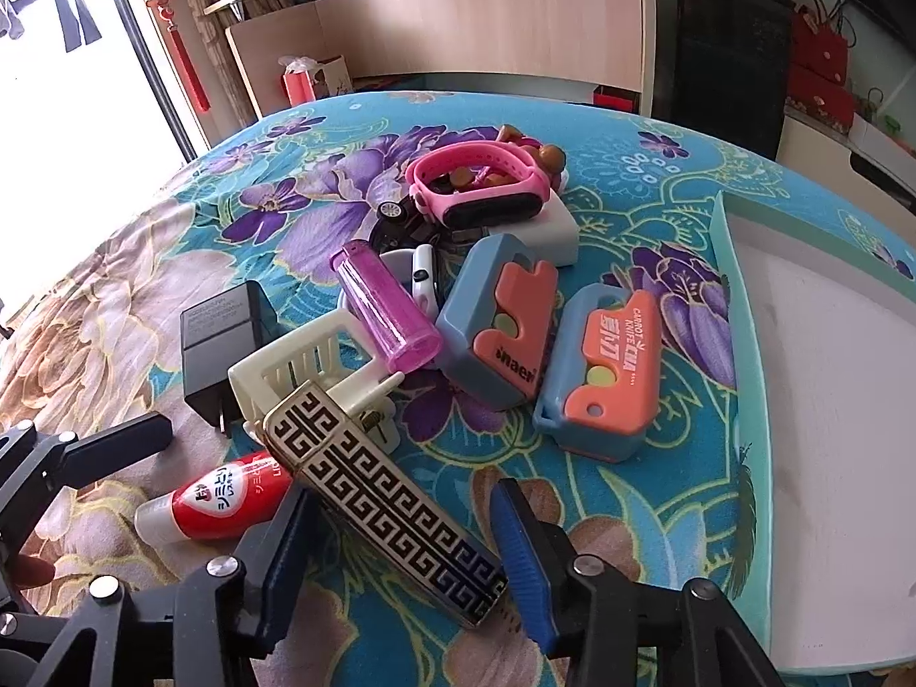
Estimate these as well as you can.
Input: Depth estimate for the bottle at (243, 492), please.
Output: 5.0 in.
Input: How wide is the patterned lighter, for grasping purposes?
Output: 0.8 in.
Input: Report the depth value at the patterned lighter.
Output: 4.1 in.
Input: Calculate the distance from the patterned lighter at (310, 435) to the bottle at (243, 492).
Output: 1.7 in.
